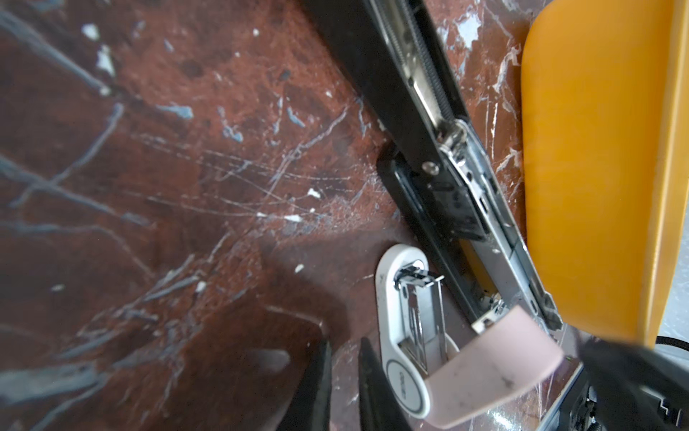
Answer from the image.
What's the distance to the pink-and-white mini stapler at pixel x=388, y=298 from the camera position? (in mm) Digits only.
103

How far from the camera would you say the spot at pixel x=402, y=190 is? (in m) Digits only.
0.101

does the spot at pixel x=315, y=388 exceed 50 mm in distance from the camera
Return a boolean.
true

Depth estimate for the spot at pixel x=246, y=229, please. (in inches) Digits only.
3.0

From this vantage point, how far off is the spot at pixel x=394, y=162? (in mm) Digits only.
97

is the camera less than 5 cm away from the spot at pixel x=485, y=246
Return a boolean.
false

